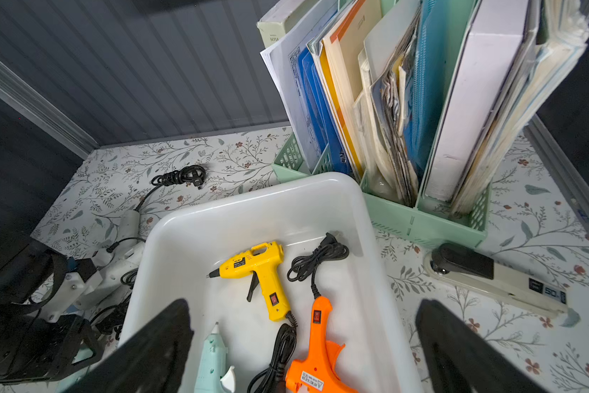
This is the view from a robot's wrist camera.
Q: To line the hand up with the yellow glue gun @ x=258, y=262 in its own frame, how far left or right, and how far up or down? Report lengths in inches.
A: Left by 3.3 inches, then down by 8.0 inches
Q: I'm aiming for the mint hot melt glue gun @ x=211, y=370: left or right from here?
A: Left
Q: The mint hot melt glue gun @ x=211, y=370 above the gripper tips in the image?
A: Nope
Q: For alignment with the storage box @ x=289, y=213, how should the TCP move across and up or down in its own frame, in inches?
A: Left by 1.3 inches, then down by 5.0 inches
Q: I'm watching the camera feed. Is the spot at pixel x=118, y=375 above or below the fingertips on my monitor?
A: Below
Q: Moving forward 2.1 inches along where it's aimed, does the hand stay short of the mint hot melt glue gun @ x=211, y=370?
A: Yep
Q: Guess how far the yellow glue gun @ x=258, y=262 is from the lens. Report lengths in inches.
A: 15.3 inches
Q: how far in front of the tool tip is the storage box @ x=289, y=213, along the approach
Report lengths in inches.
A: 9.8 inches
